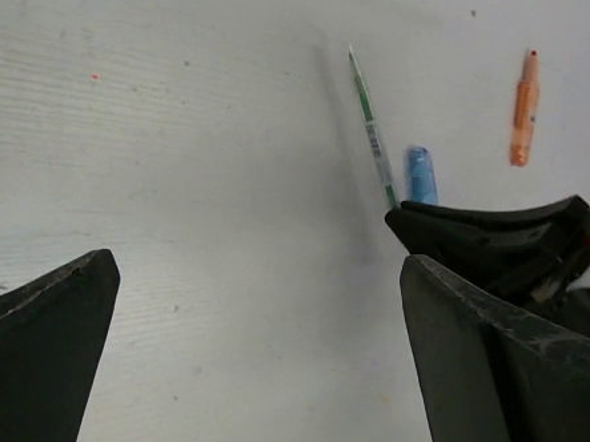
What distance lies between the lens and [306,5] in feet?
1.087

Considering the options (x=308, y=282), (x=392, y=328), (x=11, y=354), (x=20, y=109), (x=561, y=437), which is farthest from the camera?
(x=392, y=328)

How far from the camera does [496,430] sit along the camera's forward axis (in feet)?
0.291

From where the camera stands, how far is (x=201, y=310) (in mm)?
313

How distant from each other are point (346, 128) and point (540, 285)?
0.533ft

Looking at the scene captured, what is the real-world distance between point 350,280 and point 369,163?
8.9 cm

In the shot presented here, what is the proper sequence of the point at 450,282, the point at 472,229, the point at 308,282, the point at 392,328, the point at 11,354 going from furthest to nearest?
the point at 392,328, the point at 308,282, the point at 472,229, the point at 450,282, the point at 11,354

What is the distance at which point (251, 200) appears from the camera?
325 millimetres

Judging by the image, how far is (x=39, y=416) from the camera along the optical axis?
0.342 ft

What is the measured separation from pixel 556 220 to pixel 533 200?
0.307m

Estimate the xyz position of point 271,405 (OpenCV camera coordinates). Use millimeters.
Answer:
(-17, 127, 363)

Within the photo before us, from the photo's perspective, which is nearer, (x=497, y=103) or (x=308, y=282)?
(x=308, y=282)

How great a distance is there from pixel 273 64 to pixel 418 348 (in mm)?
231

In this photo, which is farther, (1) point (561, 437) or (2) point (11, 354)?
(2) point (11, 354)

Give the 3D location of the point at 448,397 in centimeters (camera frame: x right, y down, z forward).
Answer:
(3.2, 3.7, 11.3)

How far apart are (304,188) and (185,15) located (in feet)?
0.441

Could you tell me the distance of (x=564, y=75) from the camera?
23.43 inches

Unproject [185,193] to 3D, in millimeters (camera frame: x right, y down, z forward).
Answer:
(-62, -15, 293)

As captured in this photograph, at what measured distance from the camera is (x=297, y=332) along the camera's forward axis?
14.57 inches

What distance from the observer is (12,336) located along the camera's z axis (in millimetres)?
93

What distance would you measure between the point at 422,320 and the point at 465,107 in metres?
0.381

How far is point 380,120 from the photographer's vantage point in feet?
1.294

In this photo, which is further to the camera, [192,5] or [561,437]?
[192,5]
